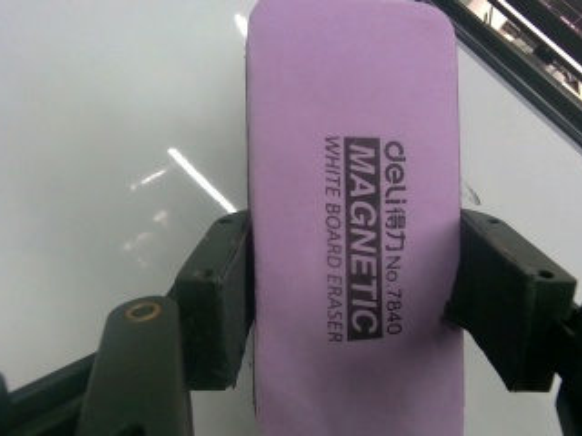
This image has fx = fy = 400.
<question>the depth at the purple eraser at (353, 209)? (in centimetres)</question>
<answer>about 8.4 cm</answer>
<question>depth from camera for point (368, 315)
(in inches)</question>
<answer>about 3.4 in</answer>
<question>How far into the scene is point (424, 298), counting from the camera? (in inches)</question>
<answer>about 3.4 in</answer>
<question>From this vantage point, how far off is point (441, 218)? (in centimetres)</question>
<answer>about 8.6 cm</answer>
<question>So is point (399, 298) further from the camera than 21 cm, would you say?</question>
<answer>no</answer>
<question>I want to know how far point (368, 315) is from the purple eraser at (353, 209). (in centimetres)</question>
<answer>about 2.4 cm</answer>
